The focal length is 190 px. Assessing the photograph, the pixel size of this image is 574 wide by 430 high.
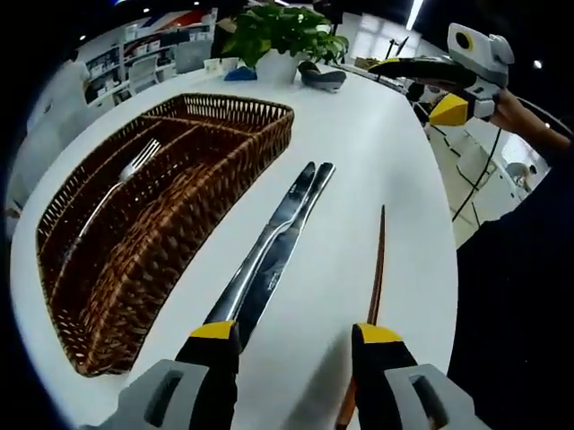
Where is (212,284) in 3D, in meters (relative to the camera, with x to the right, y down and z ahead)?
(-0.064, 0.040, 0.129)

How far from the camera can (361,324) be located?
0.099 m

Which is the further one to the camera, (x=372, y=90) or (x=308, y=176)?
(x=372, y=90)

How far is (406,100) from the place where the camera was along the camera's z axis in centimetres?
86.3

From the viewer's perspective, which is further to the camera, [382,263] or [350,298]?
[382,263]

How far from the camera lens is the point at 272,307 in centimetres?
12.9

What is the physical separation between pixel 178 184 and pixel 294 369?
0.201 meters

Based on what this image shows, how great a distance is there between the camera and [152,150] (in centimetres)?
17.4

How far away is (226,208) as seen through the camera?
0.160 m

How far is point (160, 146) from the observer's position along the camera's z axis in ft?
0.607

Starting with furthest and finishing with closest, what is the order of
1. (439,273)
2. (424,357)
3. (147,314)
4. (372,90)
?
(372,90) > (439,273) > (424,357) > (147,314)

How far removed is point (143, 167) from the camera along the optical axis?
0.126 m

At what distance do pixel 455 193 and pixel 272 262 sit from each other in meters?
2.504

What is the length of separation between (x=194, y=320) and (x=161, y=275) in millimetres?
39

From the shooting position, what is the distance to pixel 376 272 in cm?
15.9

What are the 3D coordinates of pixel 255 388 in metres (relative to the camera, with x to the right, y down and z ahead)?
(-0.029, 0.106, 0.093)

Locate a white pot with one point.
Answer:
[278,67]

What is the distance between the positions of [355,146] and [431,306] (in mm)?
258
